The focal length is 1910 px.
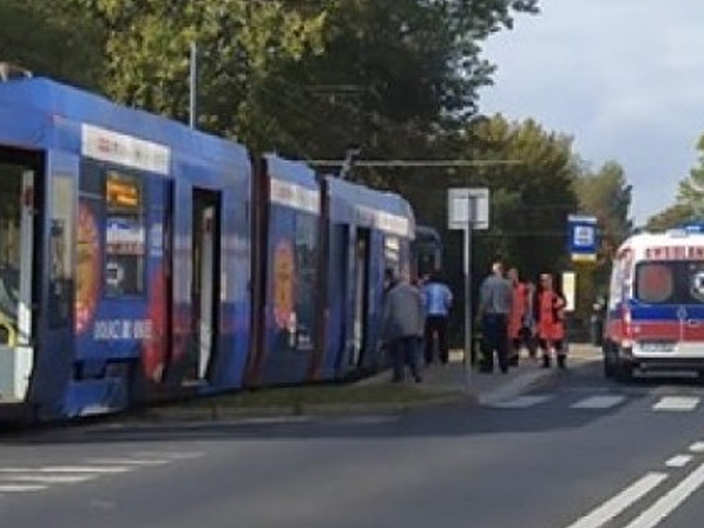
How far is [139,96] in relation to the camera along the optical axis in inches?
1741

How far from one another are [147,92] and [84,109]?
82.7ft

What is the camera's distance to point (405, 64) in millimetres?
52935

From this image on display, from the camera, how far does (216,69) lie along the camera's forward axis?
4508cm

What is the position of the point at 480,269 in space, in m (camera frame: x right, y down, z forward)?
(5.11, 0.23, 75.73)

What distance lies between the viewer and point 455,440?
19.0 m

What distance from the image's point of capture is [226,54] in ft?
147

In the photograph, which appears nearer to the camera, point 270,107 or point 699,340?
point 699,340

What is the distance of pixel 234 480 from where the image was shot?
48.0 ft

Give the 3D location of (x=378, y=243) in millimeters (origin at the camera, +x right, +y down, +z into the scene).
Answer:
(450, -351, 32095)

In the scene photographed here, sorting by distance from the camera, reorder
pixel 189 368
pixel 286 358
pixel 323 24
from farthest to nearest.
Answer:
pixel 323 24, pixel 286 358, pixel 189 368

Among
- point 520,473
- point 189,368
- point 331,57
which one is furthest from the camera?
point 331,57

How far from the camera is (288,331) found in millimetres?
26797

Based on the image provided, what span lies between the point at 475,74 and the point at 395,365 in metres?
29.5

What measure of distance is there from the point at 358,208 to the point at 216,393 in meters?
7.08

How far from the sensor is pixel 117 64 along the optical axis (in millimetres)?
44719

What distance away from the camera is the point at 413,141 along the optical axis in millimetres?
56820

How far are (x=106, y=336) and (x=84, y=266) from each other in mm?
976

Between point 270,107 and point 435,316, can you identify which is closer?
point 435,316

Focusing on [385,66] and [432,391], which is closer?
[432,391]

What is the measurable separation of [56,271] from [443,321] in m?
17.2

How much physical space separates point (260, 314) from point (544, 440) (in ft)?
23.1

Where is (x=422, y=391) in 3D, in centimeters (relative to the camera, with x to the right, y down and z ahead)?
(93, 169, 2527)
